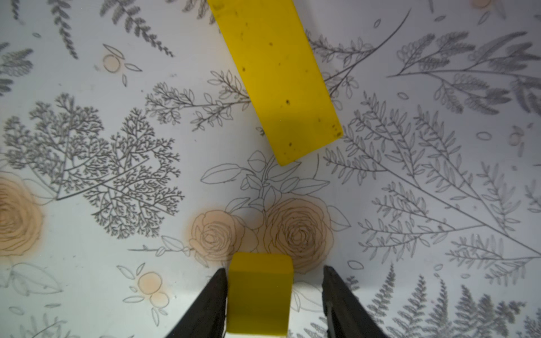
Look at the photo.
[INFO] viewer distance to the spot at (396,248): 10.3 cm.
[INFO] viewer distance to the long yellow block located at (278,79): 7.8 cm.
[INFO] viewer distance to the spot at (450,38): 9.2 cm.
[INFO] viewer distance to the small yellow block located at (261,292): 8.5 cm.
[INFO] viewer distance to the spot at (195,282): 10.2 cm.
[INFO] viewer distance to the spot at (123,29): 8.7 cm.
